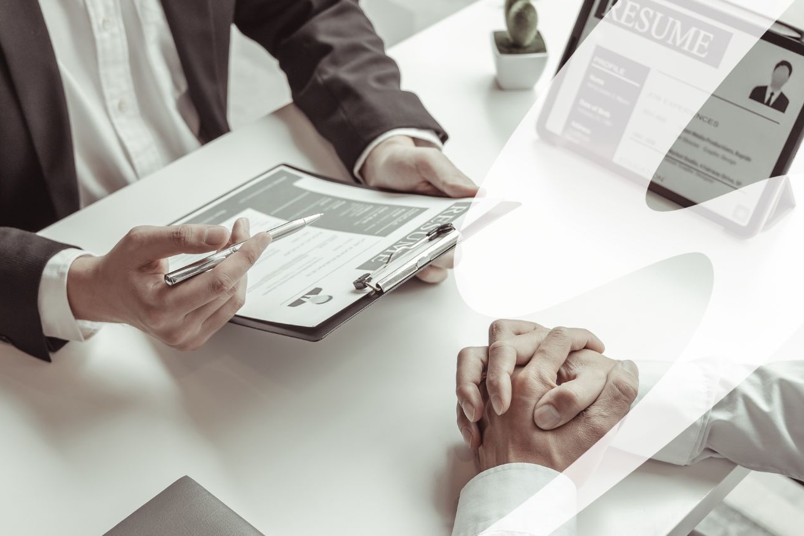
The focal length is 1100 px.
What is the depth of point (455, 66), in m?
1.260
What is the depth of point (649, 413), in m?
0.833
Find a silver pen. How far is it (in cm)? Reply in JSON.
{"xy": [235, 248], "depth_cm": 86.3}
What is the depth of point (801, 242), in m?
0.982
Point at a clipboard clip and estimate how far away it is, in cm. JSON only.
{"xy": [412, 263], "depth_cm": 87.7}
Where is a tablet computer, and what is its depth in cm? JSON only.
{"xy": [713, 129], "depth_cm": 99.6}
